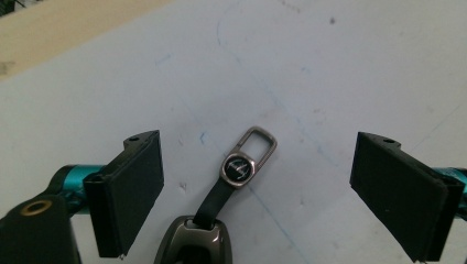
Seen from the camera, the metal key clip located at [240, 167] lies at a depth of 145 millimeters.
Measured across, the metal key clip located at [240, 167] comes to 21 millimeters.
